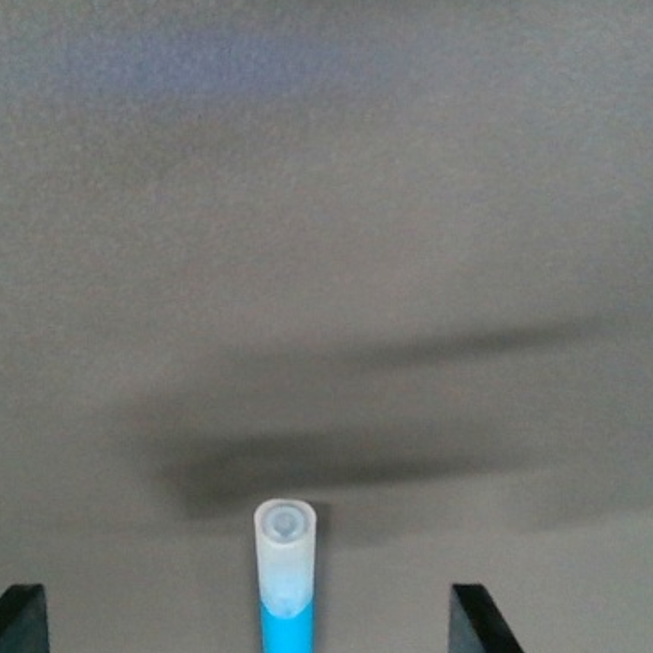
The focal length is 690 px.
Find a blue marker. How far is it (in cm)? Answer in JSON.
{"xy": [284, 522], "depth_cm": 16.9}
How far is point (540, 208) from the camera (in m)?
0.117
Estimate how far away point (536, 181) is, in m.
0.113
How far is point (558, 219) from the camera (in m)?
0.118
